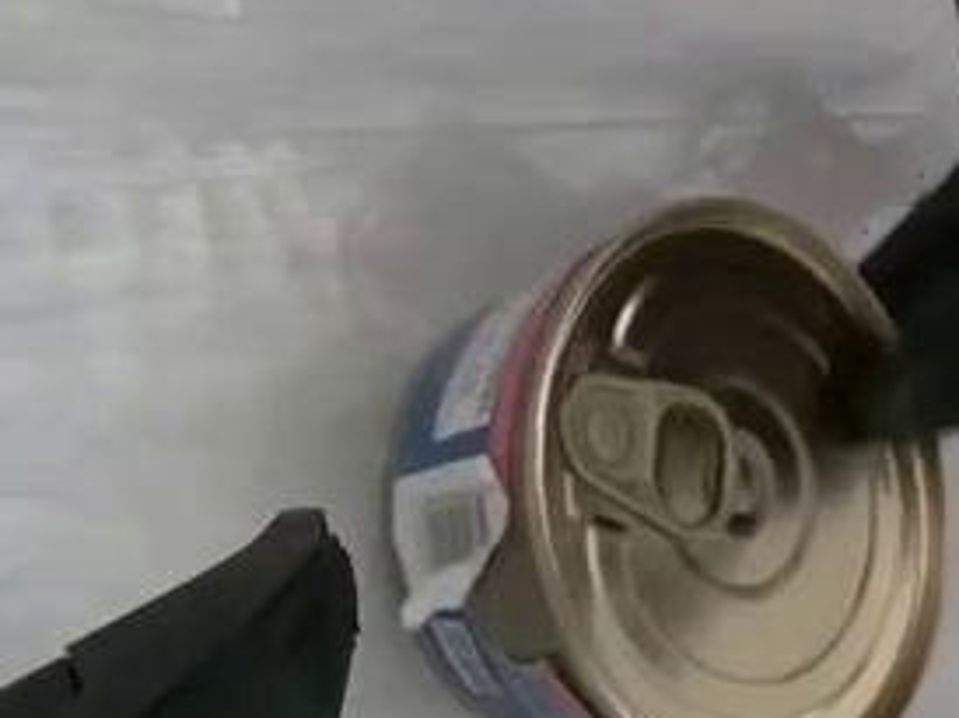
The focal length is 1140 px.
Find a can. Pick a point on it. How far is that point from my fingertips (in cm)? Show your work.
Where the fingertips would meet: pixel (703, 569), depth ~ 11.0 cm
Can: pixel (670, 548), depth ~ 15.6 cm
Ahead = object depth - fingertip depth = 15.6 - 11.0 = 4.6 cm
Right of the fingertips ~ 0.0 cm
Down from the fingertips ~ 0.5 cm
Distance = sqrt(ahead**2 + right**2 + down**2) = sqrt(4.6**2 + 0.0**2 + 0.5**2) = 4.6 cm
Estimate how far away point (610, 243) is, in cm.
15.7
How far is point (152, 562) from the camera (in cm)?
15.1
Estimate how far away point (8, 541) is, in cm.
14.1
